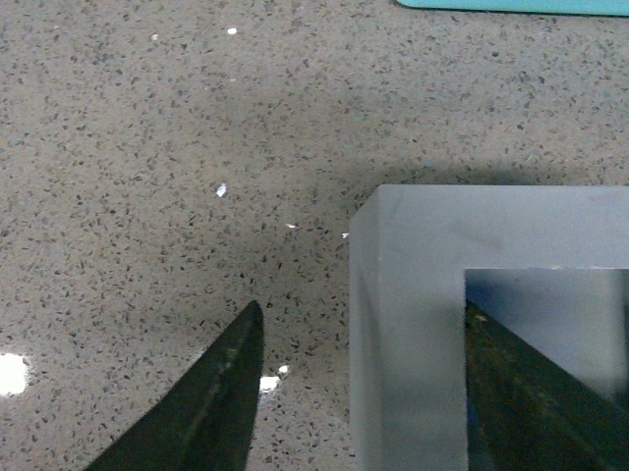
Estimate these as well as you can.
Between the point at 28,367 and the point at 615,196, the greater distance from the camera belongs to the point at 28,367.
From where the picture was taken, the point at 86,402 is about 16.2 cm away.
The point at 303,27 has a depth from the camera of 17.7 cm.
From the lens, the point at 212,79 is about 17.4 cm away.
The distance separating the point at 303,27 and the point at 58,262 is roughly 14.9 cm.
